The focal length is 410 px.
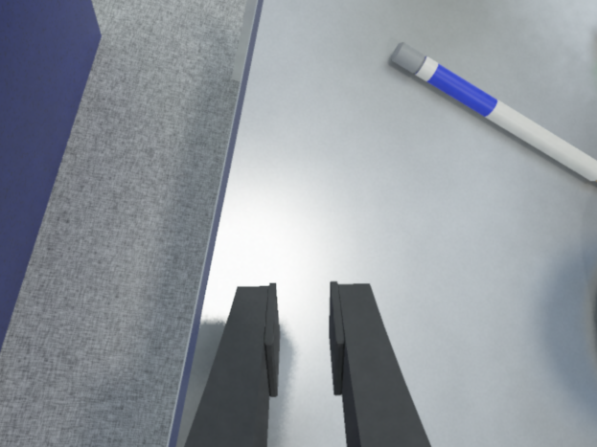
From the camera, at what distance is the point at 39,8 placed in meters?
0.66

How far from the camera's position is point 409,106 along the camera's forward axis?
0.16 meters

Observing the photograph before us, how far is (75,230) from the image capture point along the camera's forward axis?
862mm

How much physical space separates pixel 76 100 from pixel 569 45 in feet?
3.12

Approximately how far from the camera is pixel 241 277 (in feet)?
0.41

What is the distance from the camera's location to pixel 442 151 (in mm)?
156

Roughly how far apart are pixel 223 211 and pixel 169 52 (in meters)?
1.02

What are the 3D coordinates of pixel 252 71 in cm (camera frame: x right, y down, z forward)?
(-1.6, -5.2, 14.3)

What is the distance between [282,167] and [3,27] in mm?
643

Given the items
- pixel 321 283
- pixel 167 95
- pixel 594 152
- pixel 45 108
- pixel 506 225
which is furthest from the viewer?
pixel 167 95

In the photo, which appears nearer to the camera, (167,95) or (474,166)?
(474,166)

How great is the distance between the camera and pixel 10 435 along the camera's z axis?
75.5cm

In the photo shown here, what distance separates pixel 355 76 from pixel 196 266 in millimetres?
808

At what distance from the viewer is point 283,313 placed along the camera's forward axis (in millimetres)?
126

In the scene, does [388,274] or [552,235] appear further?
[552,235]

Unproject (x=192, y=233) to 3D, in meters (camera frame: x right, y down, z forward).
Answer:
(-0.237, 0.022, 0.924)

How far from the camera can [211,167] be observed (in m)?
0.97
